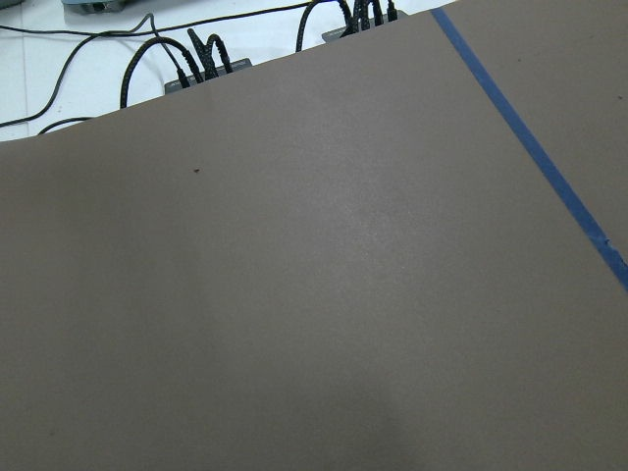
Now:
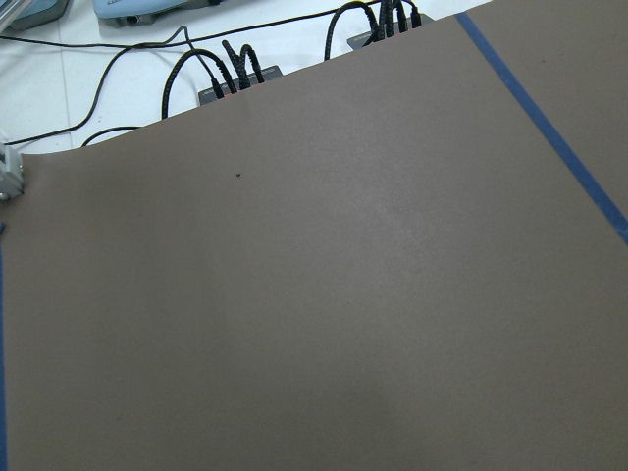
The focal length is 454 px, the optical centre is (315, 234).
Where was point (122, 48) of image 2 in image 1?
[87, 36]
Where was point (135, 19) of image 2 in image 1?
[103, 6]
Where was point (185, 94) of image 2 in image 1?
[152, 85]
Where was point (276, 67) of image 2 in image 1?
[247, 60]
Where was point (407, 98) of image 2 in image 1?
[378, 94]
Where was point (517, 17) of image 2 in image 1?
[493, 14]
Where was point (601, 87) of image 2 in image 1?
[576, 89]
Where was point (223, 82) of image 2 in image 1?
[190, 74]
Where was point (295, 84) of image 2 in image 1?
[262, 76]
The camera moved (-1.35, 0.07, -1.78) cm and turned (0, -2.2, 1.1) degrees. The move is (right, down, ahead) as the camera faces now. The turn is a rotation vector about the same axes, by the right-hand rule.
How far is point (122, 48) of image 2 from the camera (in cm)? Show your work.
Same point in image 1: (87, 36)
Lens distortion: small
Without the rotation = (87, 36) rotated by (0, 2.2, -1.1) degrees = (105, 44)
Shift in x = 105 - 122 = -17 px
Pixels from centre = 105 - 315 = -210 px
Depth = (focal length * move right - pixels from centre * move ahead) / shift = (454 * (-1.35) - (-210) * (-1.78)) / (-17) = (-612.9 - 373.8) / (-17) = -986.7 / (-17) = 58.0 cm
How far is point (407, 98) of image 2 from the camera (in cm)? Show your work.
Same point in image 1: (378, 94)
Lens distortion: small
Without the rotation = (378, 94) rotated by (0, 2.2, -1.1) degrees = (393, 92)
Shift in x = 393 - 407 = -14 px
Pixels from centre = 393 - 315 = 78 px
Depth = (focal length * move right - pixels from centre * move ahead) / shift = (454 * (-1.35) - 78 * (-1.78)) / (-14) = (-612.9 - (-138.84)) / (-14) = -474.06 / (-14) = 33.9 cm
